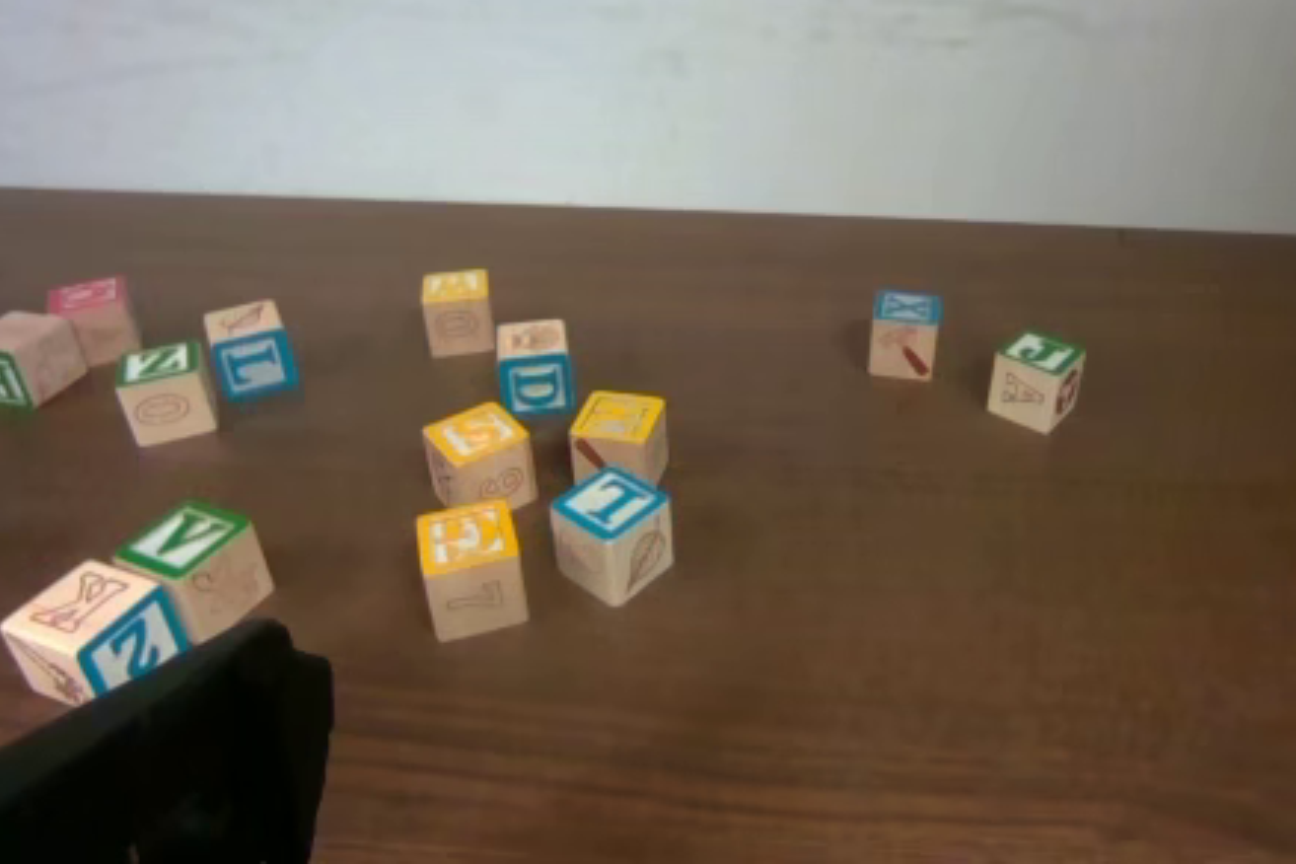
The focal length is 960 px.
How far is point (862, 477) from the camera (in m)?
0.394
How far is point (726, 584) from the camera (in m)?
0.340
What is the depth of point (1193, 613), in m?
0.331
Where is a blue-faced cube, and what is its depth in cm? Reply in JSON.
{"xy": [255, 365], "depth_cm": 42.9}
